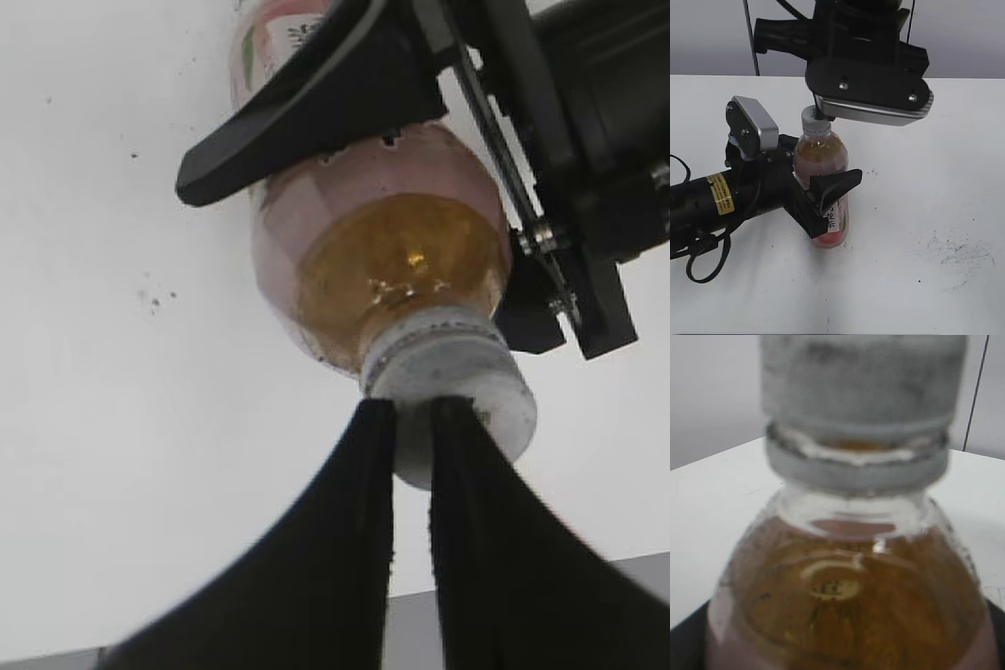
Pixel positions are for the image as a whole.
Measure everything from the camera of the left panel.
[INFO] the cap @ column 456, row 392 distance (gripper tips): 15 mm.
